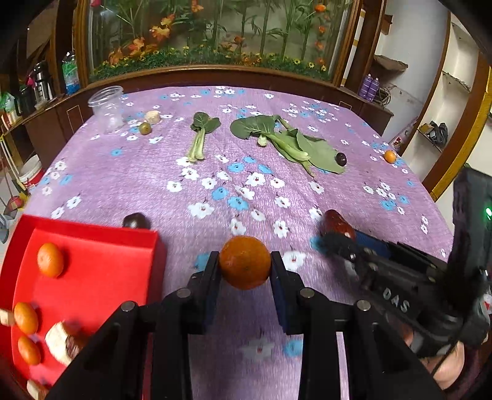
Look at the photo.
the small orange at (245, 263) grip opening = 3.0 centimeters.
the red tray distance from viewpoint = 14.4 centimeters.
